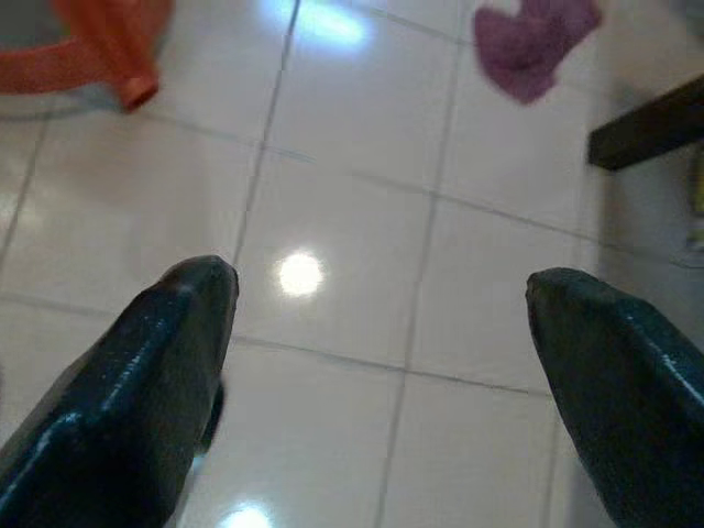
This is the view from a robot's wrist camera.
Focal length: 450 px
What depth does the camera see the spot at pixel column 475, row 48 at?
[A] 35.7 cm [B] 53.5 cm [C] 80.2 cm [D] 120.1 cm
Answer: [C] 80.2 cm
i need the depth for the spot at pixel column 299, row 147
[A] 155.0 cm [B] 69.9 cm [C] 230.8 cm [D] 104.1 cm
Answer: [B] 69.9 cm
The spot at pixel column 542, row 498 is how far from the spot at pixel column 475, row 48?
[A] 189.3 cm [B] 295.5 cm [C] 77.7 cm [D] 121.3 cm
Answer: [C] 77.7 cm
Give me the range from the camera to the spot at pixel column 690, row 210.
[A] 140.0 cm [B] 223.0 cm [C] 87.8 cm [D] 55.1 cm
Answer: [C] 87.8 cm
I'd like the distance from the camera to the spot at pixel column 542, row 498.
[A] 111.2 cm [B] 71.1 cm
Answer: [B] 71.1 cm
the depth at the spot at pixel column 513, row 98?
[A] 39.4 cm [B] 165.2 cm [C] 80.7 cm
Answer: [C] 80.7 cm
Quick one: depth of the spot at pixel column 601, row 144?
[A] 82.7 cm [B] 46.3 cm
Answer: [A] 82.7 cm
